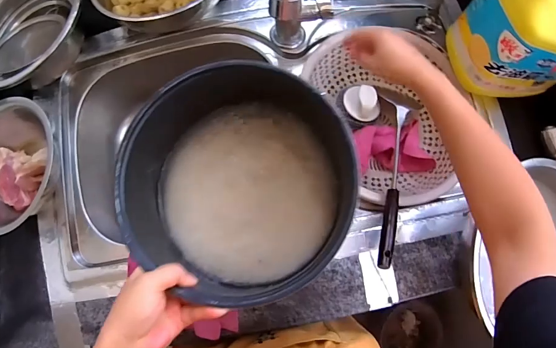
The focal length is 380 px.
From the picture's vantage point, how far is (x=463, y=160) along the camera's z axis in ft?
1.149

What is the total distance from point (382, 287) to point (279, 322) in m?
0.156

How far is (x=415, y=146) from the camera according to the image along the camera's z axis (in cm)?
62.6

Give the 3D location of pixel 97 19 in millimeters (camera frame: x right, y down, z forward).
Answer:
(-362, -331, 675)

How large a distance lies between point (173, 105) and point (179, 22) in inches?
8.03

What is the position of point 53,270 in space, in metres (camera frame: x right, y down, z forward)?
(-0.351, 0.142, 0.504)

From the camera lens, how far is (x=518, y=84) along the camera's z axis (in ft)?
1.651

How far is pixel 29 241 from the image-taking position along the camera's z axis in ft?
1.679

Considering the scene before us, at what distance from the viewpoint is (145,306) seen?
0.964 feet

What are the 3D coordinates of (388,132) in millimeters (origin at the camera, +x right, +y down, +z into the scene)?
(190, -74, 637)

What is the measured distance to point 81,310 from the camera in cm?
49.3

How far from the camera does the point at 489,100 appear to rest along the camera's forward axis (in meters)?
0.605

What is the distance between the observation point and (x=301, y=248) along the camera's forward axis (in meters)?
0.435

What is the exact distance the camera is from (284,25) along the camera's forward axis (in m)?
0.566
